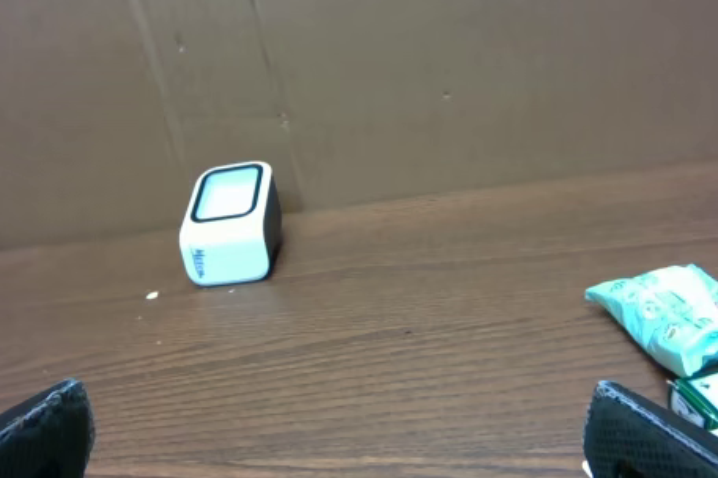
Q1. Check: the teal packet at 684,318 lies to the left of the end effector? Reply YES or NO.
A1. NO

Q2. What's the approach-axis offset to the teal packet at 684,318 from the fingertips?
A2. 17.7 centimetres

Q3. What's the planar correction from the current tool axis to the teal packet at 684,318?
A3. right 20.4 centimetres, down 10.4 centimetres

